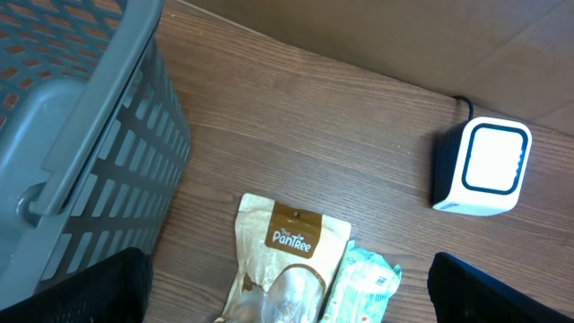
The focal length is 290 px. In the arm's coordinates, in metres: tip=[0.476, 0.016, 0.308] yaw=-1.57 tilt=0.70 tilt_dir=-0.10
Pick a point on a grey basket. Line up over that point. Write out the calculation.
Grey basket: pixel (96, 135)
Where the gripper would land: (267, 242)
Offset right in the picture ≈ -0.094 m
Offset up in the picture ≈ 0.058 m
Picture right, in the arm's axes = (cos(yaw), sin(yaw)) = (cos(-1.57), sin(-1.57)) = (0.001, -1.000)
Picture up, in the arm's axes = (-sin(yaw), cos(yaw)) = (1.000, 0.001)
Move = offset right * picture right + offset up * picture up = -0.094 * (0.001, -1.000) + 0.058 * (1.000, 0.001) = (0.058, 0.094) m
New position = tip + move = (0.476, 0.016) + (0.058, 0.094) = (0.534, 0.110) m
Distance to move = sqrt(0.058^2 + 0.094^2) = 0.110 m
Lined up already (within 0.02 m)? 0.110 >= 0.02, so no
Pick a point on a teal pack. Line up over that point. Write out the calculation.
Teal pack: pixel (368, 281)
Where the gripper would land: (267, 242)
Offset right in the picture ≈ 0.131 m
Offset up in the picture ≈ -0.048 m
Picture right, in the arm's axes = (cos(yaw), sin(yaw)) = (cos(-1.57), sin(-1.57)) = (0.001, -1.000)
Picture up, in the arm's axes = (-sin(yaw), cos(yaw)) = (1.000, 0.001)
Move = offset right * picture right + offset up * picture up = 0.131 * (0.001, -1.000) + (-0.048) * (1.000, 0.001) = (-0.048, -0.131) m
New position = tip + move = (0.476, 0.016) + (-0.048, -0.131) = (0.428, -0.115) m
Distance to move = sqrt((-0.048)^2 + (-0.131)^2) = 0.140 m
Lined up already (within 0.02 m)? 0.140 >= 0.02, so no
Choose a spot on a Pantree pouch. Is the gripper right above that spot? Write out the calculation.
Pantree pouch: pixel (291, 239)
Where the gripper would land: (267, 242)
Offset right in the picture ≈ 0.031 m
Offset up in the picture ≈ 0.004 m
Picture right, in the arm's axes = (cos(yaw), sin(yaw)) = (cos(-1.57), sin(-1.57)) = (0.001, -1.000)
Picture up, in the arm's axes = (-sin(yaw), cos(yaw)) = (1.000, 0.001)
Move = offset right * picture right + offset up * picture up = 0.031 * (0.001, -1.000) + 0.004 * (1.000, 0.001) = (0.004, -0.031) m
New position = tip + move = (0.476, 0.016) + (0.004, -0.031) = (0.480, -0.015) m
Distance to move = sqrt(0.004^2 + (-0.031)^2) = 0.031 m
Lined up (within 0.02 m)? 0.031 >= 0.02, so no
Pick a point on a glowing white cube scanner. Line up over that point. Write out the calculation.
Glowing white cube scanner: pixel (482, 151)
Where the gripper would land: (267, 242)
Offset right in the picture ≈ 0.263 m
Offset up in the picture ≈ 0.112 m
Picture right, in the arm's axes = (cos(yaw), sin(yaw)) = (cos(-1.57), sin(-1.57)) = (0.001, -1.000)
Picture up, in the arm's axes = (-sin(yaw), cos(yaw)) = (1.000, 0.001)
Move = offset right * picture right + offset up * picture up = 0.263 * (0.001, -1.000) + 0.112 * (1.000, 0.001) = (0.112, -0.263) m
New position = tip + move = (0.476, 0.016) + (0.112, -0.263) = (0.588, -0.247) m
Distance to move = sqrt(0.112^2 + (-0.263)^2) = 0.286 m
Lined up already (within 0.02 m)? 0.286 >= 0.02, so no
